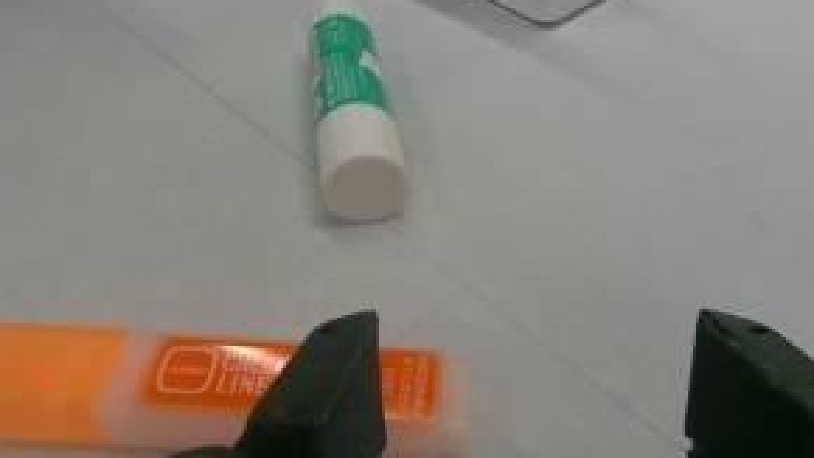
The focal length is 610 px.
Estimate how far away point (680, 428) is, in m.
0.151
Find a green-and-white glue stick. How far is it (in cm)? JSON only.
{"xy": [352, 105], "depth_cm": 18.4}
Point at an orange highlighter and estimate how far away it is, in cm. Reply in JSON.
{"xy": [110, 389], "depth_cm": 13.2}
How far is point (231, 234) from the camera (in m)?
0.186
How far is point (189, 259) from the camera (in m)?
0.180
